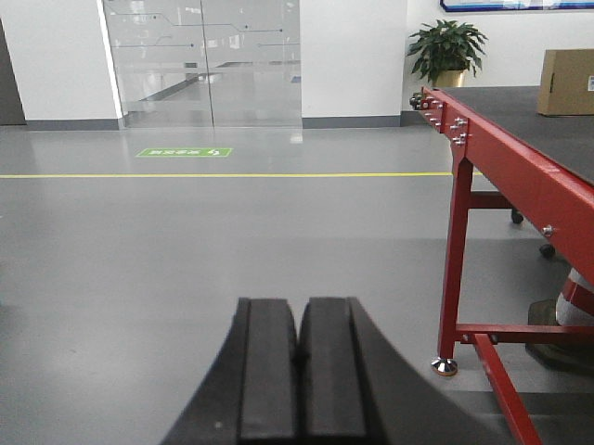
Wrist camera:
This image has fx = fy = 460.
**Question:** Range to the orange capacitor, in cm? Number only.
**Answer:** No orange capacitor visible.

